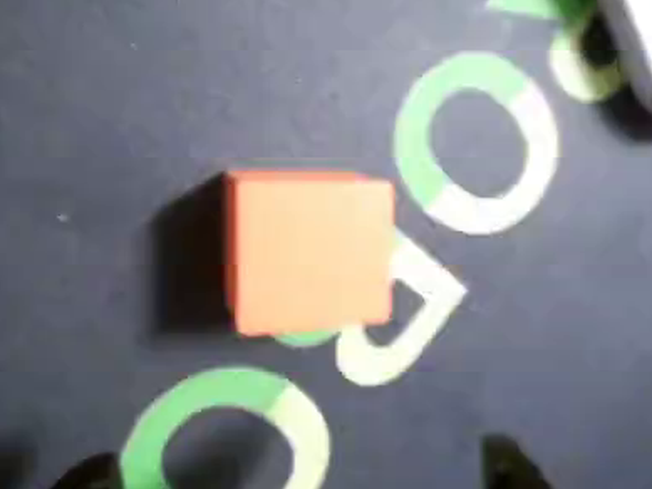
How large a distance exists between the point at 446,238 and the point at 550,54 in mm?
51

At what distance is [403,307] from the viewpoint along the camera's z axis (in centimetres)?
13.9

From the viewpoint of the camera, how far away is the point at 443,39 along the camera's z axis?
126 millimetres

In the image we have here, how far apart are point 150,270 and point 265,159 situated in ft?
0.105

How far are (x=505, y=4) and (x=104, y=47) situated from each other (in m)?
0.085

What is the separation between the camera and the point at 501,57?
13.0cm

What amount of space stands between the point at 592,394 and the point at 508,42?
0.098m

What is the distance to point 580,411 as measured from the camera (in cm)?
15.7

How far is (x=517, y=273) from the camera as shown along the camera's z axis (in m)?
0.143

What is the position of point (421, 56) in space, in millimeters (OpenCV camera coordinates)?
(21, -42, 126)

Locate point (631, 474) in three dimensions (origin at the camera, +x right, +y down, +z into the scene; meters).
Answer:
(0.091, 0.069, 0.167)

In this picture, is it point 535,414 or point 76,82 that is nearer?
point 76,82

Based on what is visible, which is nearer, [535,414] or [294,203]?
[294,203]

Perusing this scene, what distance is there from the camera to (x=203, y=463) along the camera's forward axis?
0.136 metres

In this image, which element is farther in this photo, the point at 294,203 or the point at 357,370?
the point at 357,370

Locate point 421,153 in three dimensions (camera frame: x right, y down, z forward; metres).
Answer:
(0.022, -0.021, 0.131)

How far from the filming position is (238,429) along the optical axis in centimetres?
13.6

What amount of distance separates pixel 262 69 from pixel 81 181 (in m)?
0.040

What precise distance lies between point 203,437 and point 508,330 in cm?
7.7

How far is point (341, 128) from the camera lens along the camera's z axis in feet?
0.413

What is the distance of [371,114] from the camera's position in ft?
0.415
